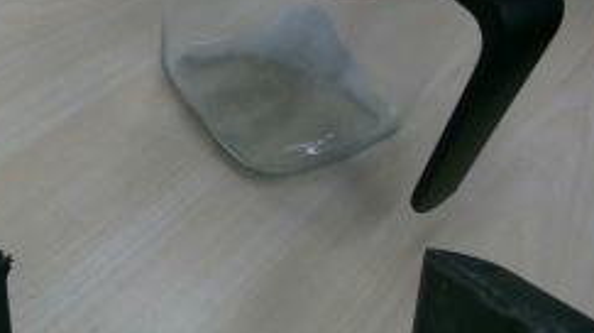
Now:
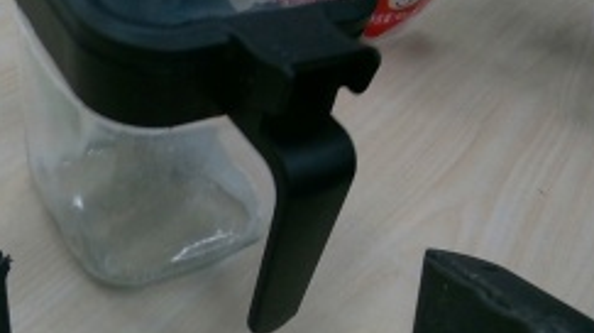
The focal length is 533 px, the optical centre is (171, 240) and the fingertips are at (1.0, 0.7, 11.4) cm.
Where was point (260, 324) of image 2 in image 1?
[426, 199]
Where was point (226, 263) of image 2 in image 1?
[362, 155]
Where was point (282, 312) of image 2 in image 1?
[444, 189]
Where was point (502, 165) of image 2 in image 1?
out of view
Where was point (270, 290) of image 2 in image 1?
[448, 157]
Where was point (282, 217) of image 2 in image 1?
[486, 72]
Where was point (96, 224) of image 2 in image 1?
[233, 119]
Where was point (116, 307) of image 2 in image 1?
[263, 195]
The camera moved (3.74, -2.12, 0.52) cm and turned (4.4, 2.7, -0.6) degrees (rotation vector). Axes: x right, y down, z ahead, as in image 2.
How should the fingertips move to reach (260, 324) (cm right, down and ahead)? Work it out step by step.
Same point in image 1: (426, 199)
Lens distortion: small
Corrected for the turn = (426, 199) rotated by (-4.4, -2.7, 0.6) degrees = (395, 243)
Shift in x = 395 − 260 = 135 px
Pixels from centre = 395 − 171 = 224 px
Depth = (focal length × move right − pixels from centre × move ahead) / shift = (533 × 3.74 − 224 × 0.52) / 135 = (1993.42 − 116.48) / 135 = 1876.94 / 135 = 13.9 cm
Right of the camera = (x − centre x) × depth / focal length = (260 − 171) × 13.9 / 533 = 2.3 cm
Down from the camera = (y − centre y) × depth / focal length = (324 − 240) × 13.9 / 533 = 2.2 cm
From the fingertips = (right, down, depth) − fingertips = (2.3, 2.2, 13.9) − (1.0, 0.7, 11.4) = (1.3, 1.5, 2.5) cm
If I closed now, would that point be between the fingertips? no
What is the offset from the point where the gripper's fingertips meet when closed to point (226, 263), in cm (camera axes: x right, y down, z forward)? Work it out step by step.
Same point in image 1: (362, 155)
Lens distortion: small
Corrected for the turn = (362, 155) rotated by (-4.4, -2.7, 0.6) degrees = (333, 199)
Shift in x = 333 − 226 = 107 px
Pixels from centre = 333 − 171 = 162 px
Depth = (focal length × move right − pixels from centre × move ahead) / shift = (533 × 3.74 − 162 × 0.52) / 107 = (1993.42 − 84.24) / 107 = 1909.18 / 107 = 17.8 cm
Right of the camera = (x − centre x) × depth / focal length = (226 − 171) × 17.8 / 533 = 1.8 cm
Down from the camera = (y − centre y) × depth / focal length = (263 − 240) × 17.8 / 533 = 0.8 cm
From the fingertips = (right, down, depth) − fingertips = (1.8, 0.8, 17.8) − (1.0, 0.7, 11.4) = (0.8, 0.1, 6.4) cm
If I closed now, would that point be between the fingertips? no
